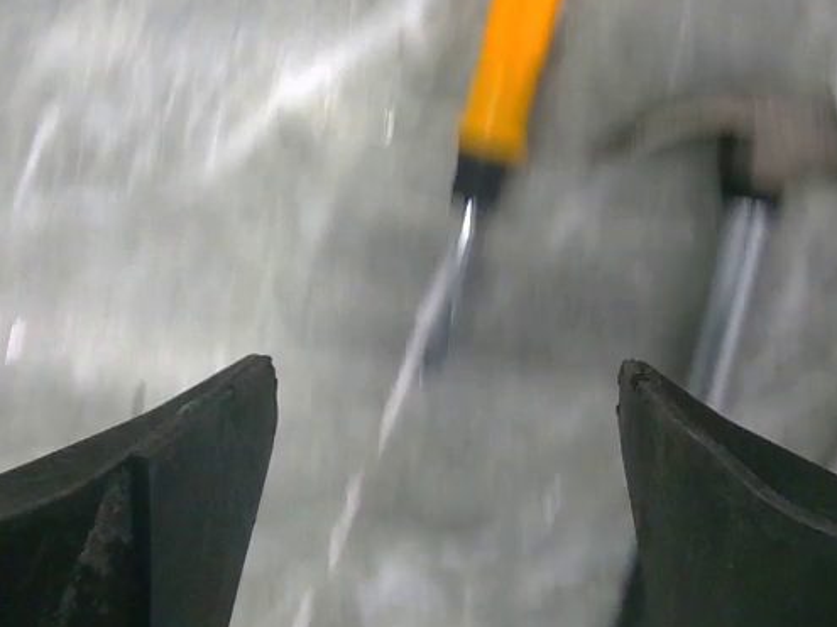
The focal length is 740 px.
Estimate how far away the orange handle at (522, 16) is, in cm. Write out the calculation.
Real span ~ 1.5 cm
Edges: (491, 9), (554, 24)
Span in pixels = sqrt((554 - 491)**2 + (24 - 9)**2) = 65 px
Depth = focal length * real span / span in pixels = 740 * 1.5 / 65 = 17.1 cm
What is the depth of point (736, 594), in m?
0.079
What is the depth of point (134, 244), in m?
0.190
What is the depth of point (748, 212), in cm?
18.7
